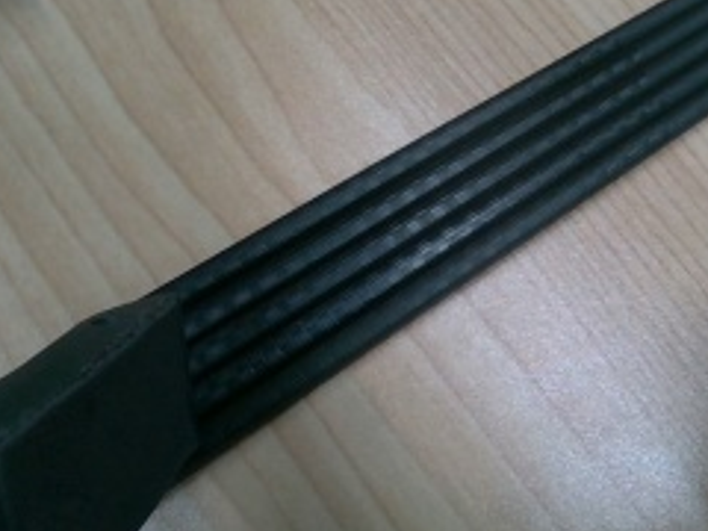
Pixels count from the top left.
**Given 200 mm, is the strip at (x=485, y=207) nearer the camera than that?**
Yes.

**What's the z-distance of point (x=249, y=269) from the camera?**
Approx. 108 mm.

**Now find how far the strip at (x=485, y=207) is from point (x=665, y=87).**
Approx. 42 mm.

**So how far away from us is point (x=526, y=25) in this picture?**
Approx. 124 mm.

